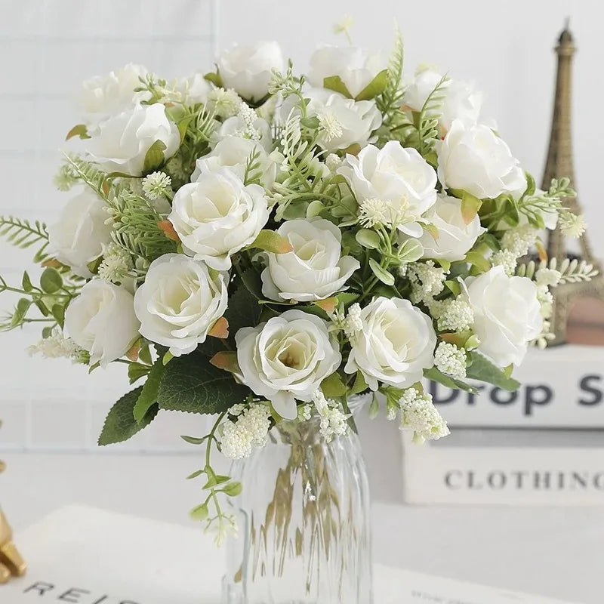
[request] Along the viewing direction, how far away is the clear glass vase seen at <301, 521>? Answer in a sentence.
[reply] Relative to the camera, the clear glass vase seen at <301, 521> sits at a depth of 80.7cm.
[request] Along the viewing direction, how far away is the white baby's breath cluster seen at <58, 348>? Answer in a sentence.
[reply] Relative to the camera, the white baby's breath cluster seen at <58, 348> sits at a depth of 74.6cm.
[request] Along the viewing direction, how far away is the fern frond seen at <393, 81>? Answer in a sentence.
[reply] Relative to the camera, the fern frond seen at <393, 81> sits at a depth of 74.5cm.
[request] Along the viewing direction, how far away is the white rose bud seen at <287, 359>? Answer in a sentence.
[reply] Relative to the camera, the white rose bud seen at <287, 359> sits at a depth of 68.9cm.
